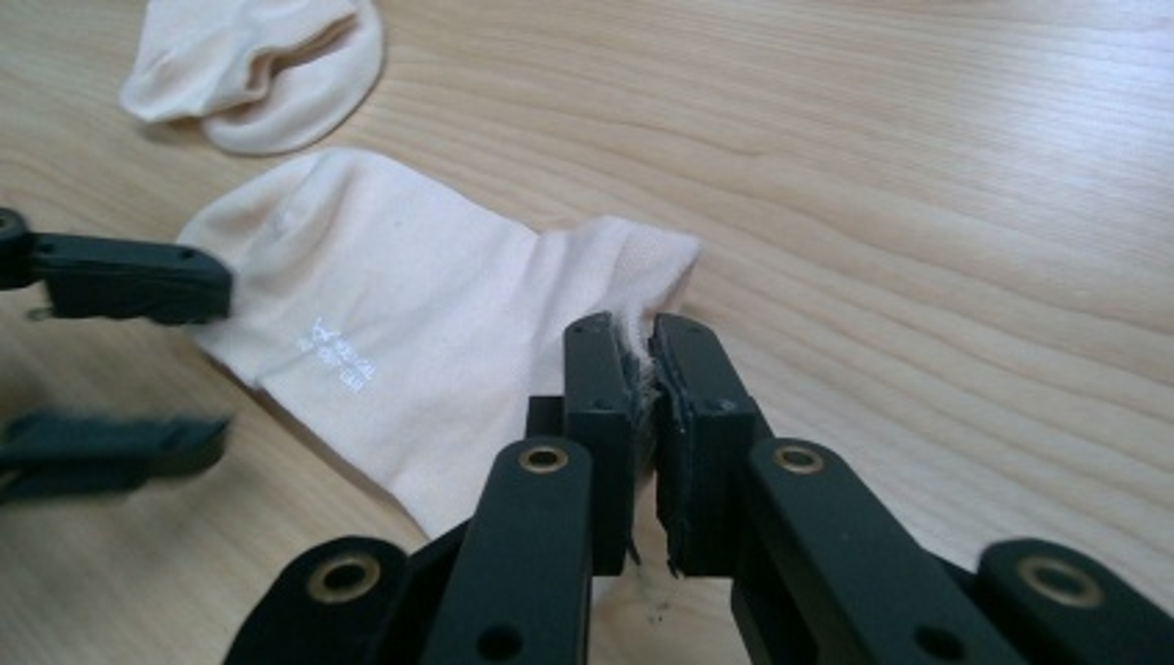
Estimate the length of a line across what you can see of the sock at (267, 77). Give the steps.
Physical span ~ 9.8 cm
Opposite edges: (128, 77), (375, 77)
Span in the image = 375 - 128 = 247 px
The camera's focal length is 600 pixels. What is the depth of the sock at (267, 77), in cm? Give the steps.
Distance from the camera = focal length * physical span / span in the image = 600 * 9.8 / 247 = 23.8 cm
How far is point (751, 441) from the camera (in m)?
0.077
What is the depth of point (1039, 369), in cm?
13.3
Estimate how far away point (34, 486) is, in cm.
12.0
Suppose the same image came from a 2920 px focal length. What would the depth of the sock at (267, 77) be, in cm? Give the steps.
Distance from the camera = focal length * physical span / span in the image = 2920 * 9.8 / 247 = 115.9 cm
